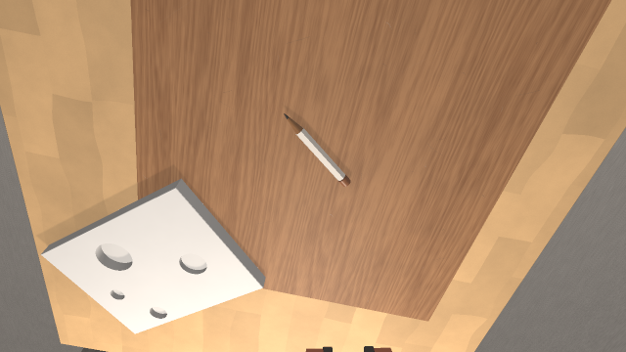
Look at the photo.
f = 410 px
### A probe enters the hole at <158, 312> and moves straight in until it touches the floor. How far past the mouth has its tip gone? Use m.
About 0.008m

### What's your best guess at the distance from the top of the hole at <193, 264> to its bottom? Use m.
About 0.007m

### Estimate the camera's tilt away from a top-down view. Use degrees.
About 33 degrees

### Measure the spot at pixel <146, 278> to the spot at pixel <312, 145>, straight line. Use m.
About 0.270m

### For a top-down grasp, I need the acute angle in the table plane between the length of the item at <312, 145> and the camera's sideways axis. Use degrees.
About 51 degrees

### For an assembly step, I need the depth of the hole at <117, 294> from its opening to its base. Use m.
About 0.007m

